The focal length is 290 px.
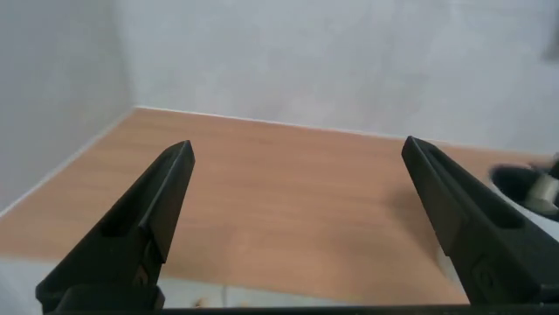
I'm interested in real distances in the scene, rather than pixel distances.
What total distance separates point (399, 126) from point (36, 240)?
99.1cm

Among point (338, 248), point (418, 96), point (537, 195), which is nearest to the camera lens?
point (537, 195)

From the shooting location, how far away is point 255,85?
912 mm

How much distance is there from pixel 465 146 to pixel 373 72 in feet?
1.476

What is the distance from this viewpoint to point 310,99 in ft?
3.039

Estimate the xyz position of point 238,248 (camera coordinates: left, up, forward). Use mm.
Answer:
(73, -160, 512)

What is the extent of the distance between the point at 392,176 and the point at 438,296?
35.7 cm

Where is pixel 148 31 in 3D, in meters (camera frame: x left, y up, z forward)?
(0.391, 0.386, 0.842)

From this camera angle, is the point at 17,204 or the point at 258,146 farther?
the point at 258,146

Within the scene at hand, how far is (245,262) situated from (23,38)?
63.2 cm

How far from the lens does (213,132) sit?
86.0 cm

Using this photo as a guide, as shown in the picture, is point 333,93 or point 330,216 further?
point 333,93

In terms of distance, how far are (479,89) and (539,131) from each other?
29.6cm

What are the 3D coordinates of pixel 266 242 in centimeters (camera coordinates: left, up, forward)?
(2.3, -15.4, 53.1)

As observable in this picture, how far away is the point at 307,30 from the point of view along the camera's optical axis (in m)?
0.805

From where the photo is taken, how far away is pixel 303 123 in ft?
3.220

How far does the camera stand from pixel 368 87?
89.0 cm

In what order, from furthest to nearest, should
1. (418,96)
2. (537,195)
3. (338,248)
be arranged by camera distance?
(418,96) → (338,248) → (537,195)

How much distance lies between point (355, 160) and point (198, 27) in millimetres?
602

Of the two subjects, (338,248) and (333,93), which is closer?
(338,248)

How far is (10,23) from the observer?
537mm

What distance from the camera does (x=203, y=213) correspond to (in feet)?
1.892

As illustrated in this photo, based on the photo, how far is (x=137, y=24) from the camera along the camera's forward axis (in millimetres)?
832
